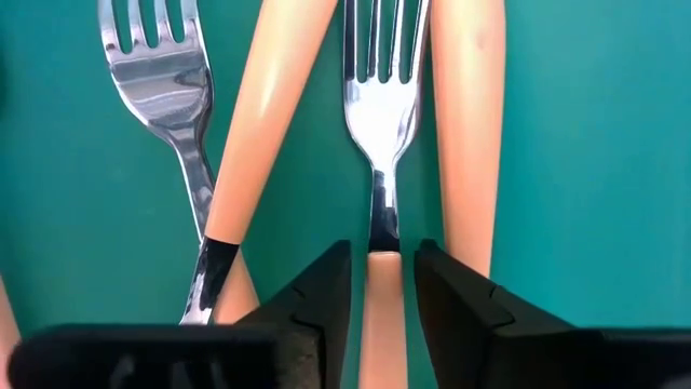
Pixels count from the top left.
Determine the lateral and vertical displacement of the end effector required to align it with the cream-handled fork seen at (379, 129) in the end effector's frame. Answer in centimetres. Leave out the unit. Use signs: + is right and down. -0.1, -3.8
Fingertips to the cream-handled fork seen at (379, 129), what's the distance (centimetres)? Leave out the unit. 3.9
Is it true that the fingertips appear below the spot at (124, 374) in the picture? no
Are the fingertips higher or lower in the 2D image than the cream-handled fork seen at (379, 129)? lower
